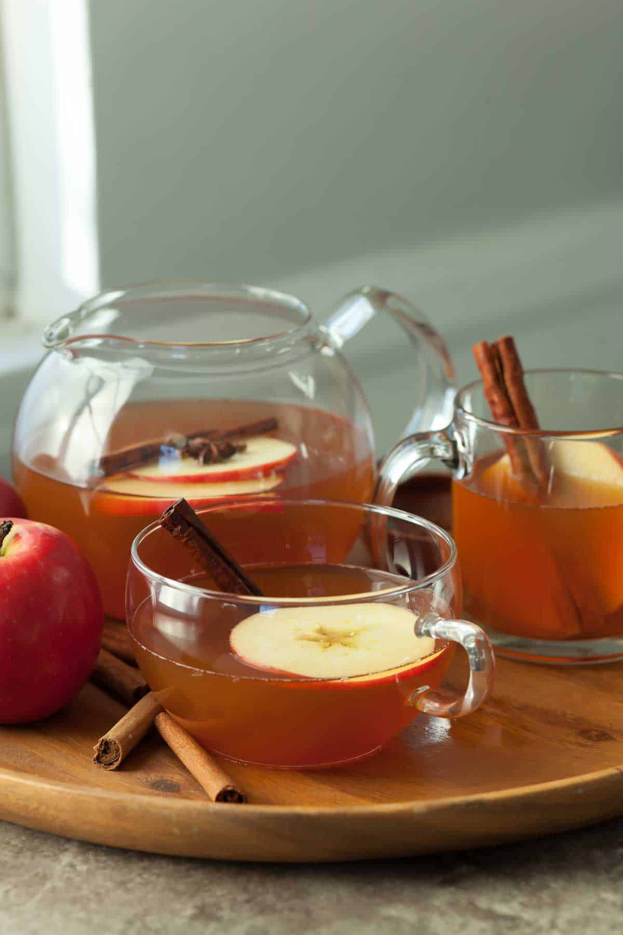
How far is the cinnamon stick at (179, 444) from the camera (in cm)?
104.9
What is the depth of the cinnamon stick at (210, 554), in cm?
98.4
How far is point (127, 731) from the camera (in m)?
0.96
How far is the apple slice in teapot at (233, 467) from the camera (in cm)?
104.5
